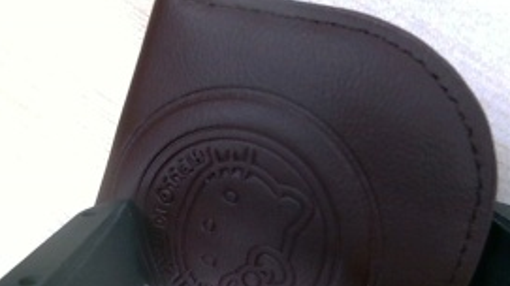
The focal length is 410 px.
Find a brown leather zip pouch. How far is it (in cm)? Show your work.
Location: (302, 166)
Edges: (101, 185), (479, 255)
Apparent size = sqrt((479 - 101)**2 + (255 - 185)**2) = 384 px
Physical size ~ 8.2 cm
Distance = focal length * physical size / apparent size = 410 * 8.2 / 384 = 8.8 cm
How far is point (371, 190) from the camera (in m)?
0.08
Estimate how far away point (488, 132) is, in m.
0.07
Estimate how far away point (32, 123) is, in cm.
13.3
